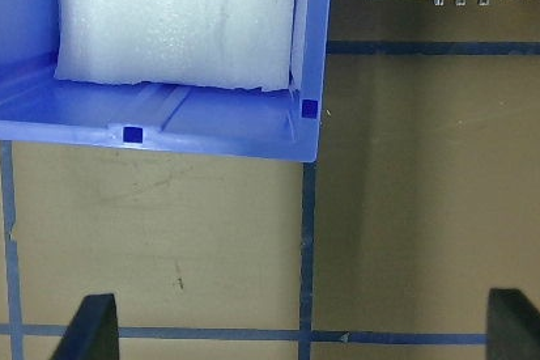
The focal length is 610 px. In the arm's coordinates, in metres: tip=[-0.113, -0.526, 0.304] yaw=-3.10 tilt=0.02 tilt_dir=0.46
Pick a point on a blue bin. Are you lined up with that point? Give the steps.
Blue bin: pixel (7, 97)
Going straight down, the gripper lands at: (281, 157)
Offset right in the image ≈ -0.163 m
Offset up in the image ≈ 0.032 m
Image right, in the arm's axes = (cos(yaw), sin(yaw)) = (cos(-3.10), sin(-3.10)) = (-0.999, -0.042)
Image up, in the arm's axes = (-sin(yaw), cos(yaw)) = (0.042, -0.999)
Move = offset right × image right + offset up × image up = -0.163 × (-0.999, -0.042) + 0.032 × (0.042, -0.999) = (0.164, -0.025) m
Goal = tip + move = (-0.113, -0.526) + (0.164, -0.025) = (0.051, -0.551) m
Length of the move = √(0.164² + (-0.025)²) = 0.166 m
Lined up (within 0.02 m)? 0.166 ≥ 0.02, so no
